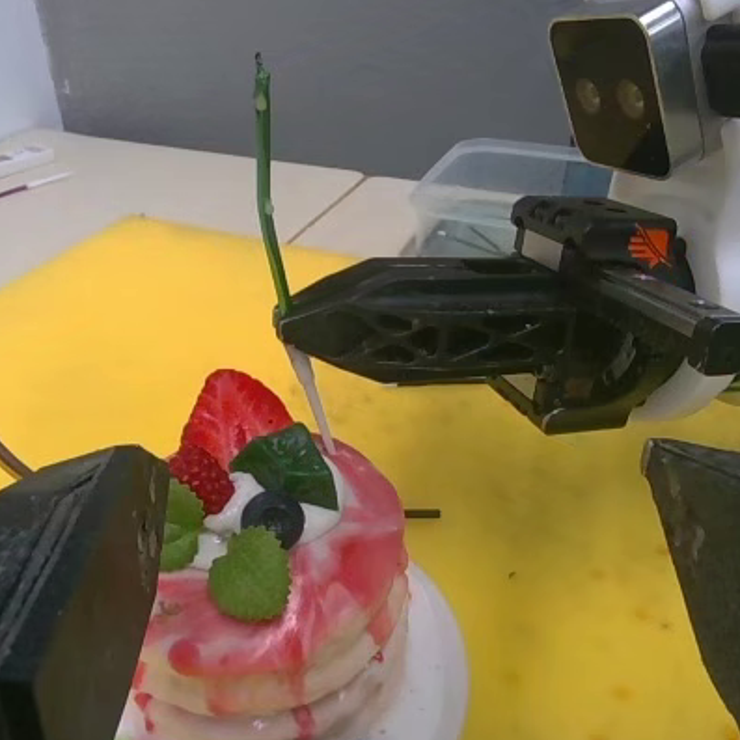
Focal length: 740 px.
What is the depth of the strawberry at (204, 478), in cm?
17.2
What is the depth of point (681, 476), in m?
0.09
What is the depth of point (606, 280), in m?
0.18
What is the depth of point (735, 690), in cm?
8.0
